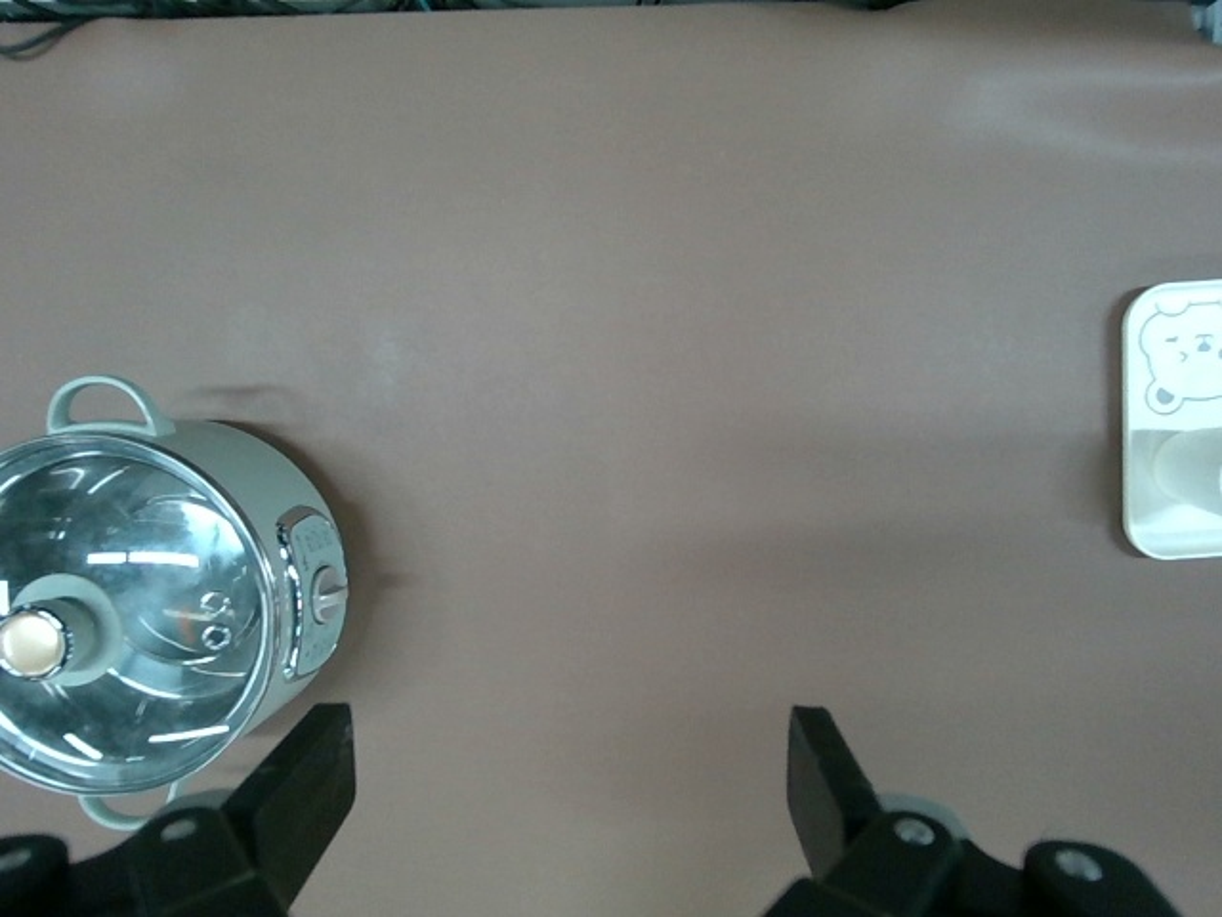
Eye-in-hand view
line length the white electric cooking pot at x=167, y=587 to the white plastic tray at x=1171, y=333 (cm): 80.5
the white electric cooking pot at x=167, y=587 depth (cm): 54.9
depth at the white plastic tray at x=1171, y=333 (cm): 58.6
